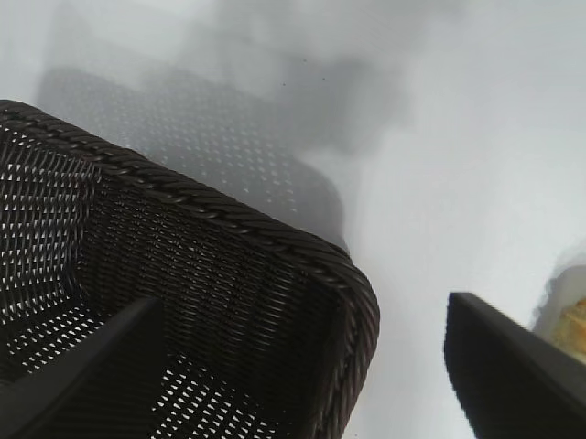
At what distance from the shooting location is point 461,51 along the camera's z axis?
12.85 inches

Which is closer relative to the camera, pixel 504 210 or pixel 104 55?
pixel 504 210

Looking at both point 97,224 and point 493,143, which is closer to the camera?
point 493,143

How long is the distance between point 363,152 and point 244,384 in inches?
7.89

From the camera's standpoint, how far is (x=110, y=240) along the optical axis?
403mm

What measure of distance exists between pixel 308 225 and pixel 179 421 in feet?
0.557

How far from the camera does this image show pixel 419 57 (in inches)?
13.15

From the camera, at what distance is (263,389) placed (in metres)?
0.361

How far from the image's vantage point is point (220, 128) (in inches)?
14.85

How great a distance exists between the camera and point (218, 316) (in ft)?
1.222

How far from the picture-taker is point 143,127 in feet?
1.299

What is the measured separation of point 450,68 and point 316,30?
102 mm

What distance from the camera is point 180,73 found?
0.387m

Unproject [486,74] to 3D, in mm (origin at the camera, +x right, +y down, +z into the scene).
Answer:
(130, -92, 322)

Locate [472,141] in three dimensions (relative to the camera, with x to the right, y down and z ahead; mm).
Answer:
(122, -47, 324)

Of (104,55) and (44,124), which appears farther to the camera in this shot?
(104,55)

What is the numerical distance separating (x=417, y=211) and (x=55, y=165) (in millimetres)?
284

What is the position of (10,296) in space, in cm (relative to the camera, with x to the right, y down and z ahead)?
(-22.7, 7.0, 37.7)

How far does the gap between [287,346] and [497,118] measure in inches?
8.72

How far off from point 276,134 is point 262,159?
2.2 centimetres

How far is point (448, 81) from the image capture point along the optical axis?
0.329 m
